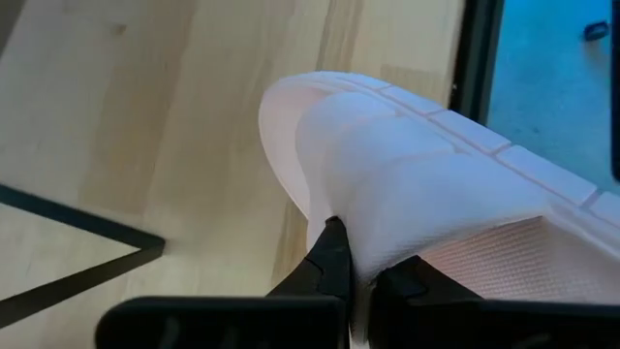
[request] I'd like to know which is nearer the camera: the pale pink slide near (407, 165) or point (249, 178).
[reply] The pale pink slide near (407, 165)
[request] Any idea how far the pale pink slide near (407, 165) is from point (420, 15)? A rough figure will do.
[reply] 18 cm
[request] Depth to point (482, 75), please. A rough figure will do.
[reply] 22 cm
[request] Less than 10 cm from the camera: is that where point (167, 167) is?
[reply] No
